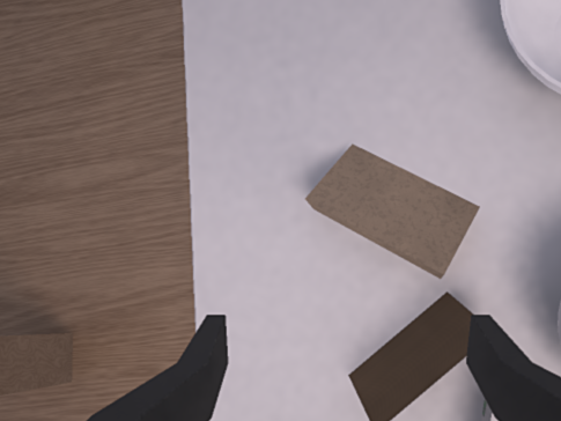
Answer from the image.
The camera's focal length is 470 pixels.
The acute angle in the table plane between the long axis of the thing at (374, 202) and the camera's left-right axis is 32 degrees.
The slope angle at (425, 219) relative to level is 29 degrees.
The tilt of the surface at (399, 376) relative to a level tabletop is 55 degrees.
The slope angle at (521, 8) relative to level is 49 degrees.
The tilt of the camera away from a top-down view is 20 degrees.
